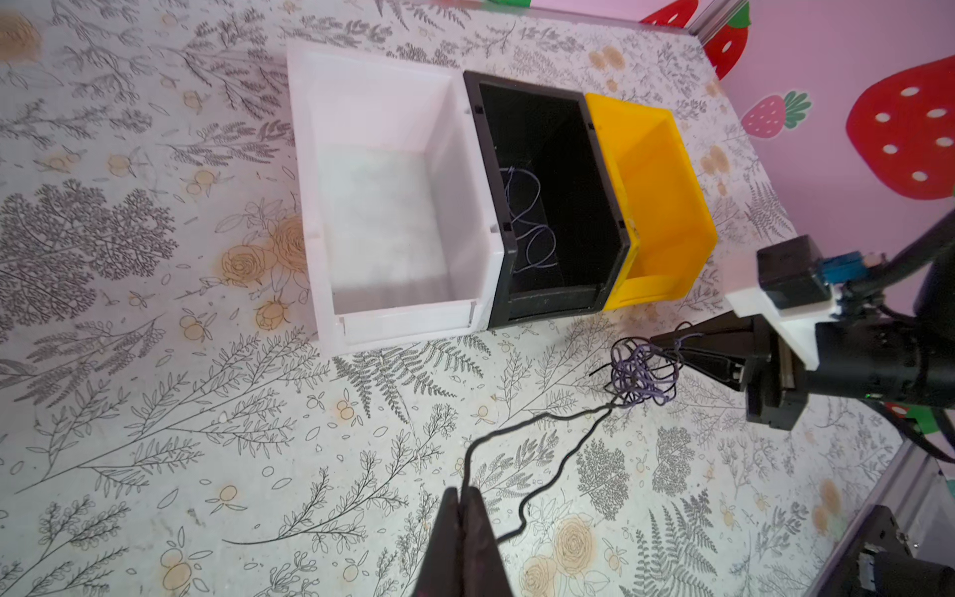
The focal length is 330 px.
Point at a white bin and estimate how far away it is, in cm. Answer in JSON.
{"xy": [399, 220], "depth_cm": 28.5}
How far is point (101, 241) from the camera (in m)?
0.209
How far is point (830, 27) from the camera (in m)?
0.491
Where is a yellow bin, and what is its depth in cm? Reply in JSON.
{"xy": [664, 210], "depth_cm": 35.1}
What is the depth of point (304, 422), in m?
0.224
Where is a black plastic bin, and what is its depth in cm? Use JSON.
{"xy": [532, 121], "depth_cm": 30.6}
